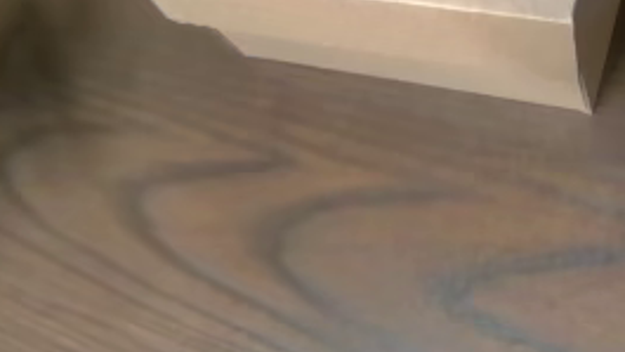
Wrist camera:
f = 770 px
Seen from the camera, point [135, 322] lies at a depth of 41 cm.
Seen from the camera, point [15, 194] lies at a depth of 48 cm.
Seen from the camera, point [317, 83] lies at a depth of 41 cm.
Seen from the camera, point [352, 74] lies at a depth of 40 cm.
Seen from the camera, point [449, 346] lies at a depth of 34 cm.
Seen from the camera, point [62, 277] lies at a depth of 44 cm.
